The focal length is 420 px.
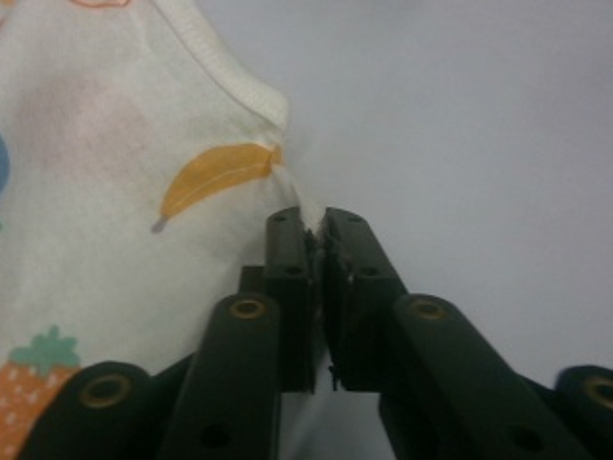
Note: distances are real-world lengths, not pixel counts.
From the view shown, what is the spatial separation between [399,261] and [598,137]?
0.276 ft

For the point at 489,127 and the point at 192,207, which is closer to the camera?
the point at 192,207

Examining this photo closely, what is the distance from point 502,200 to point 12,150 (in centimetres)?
14.5

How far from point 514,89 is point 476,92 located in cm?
1.4

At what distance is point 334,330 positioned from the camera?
0.276 ft

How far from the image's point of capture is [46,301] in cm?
9.6

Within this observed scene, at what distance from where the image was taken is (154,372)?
0.305 feet

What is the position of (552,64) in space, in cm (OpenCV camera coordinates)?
(9.0, -6.1, 15.9)

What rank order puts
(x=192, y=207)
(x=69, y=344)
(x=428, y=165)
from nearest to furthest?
(x=69, y=344), (x=192, y=207), (x=428, y=165)

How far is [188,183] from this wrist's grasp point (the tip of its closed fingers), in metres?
0.041

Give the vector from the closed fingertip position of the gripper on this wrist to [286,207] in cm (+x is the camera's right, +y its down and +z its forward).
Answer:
(-0.6, -1.4, 0.0)

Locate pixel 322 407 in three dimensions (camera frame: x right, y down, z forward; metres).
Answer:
(0.004, 0.041, 0.095)

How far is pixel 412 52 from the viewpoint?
15.9 centimetres

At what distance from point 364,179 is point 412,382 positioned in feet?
0.258

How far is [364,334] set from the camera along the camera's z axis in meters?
0.078

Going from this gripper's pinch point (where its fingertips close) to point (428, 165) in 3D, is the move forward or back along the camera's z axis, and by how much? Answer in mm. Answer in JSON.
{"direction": "forward", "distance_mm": 22}

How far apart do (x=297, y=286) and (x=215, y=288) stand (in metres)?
0.033

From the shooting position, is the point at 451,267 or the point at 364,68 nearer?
the point at 451,267

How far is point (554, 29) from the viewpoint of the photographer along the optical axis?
0.167 m

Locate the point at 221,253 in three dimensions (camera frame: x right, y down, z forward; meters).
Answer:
(-0.023, 0.006, 0.108)

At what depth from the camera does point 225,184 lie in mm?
119

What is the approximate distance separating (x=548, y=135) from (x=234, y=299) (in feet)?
0.408

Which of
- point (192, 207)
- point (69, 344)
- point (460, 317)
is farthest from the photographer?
point (192, 207)

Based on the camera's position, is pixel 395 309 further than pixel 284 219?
No

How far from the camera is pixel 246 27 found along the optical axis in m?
0.161

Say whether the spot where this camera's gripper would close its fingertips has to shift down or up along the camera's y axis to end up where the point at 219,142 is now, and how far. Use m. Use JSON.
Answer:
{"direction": "up", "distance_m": 0.034}

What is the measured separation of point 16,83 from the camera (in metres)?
0.118
